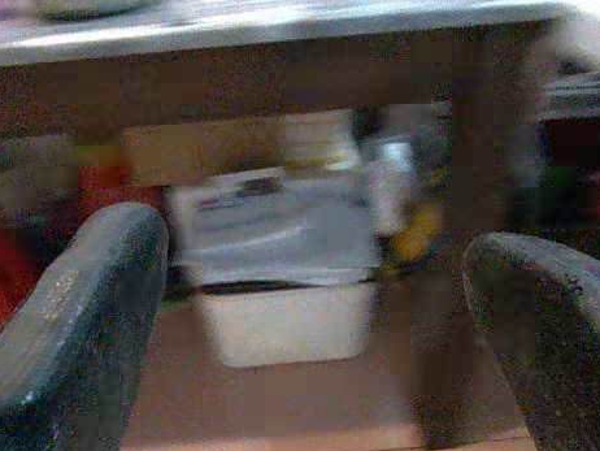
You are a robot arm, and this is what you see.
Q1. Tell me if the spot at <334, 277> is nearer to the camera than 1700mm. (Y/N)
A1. Y

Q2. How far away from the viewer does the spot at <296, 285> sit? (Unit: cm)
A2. The spot at <296, 285> is at a depth of 90.1cm.

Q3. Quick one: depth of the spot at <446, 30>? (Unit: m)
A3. The spot at <446, 30> appears at a camera distance of 0.455m.

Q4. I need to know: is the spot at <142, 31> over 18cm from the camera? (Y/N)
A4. Y

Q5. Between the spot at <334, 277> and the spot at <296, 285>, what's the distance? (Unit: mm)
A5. The distance from the spot at <334, 277> to the spot at <296, 285> is 65mm.

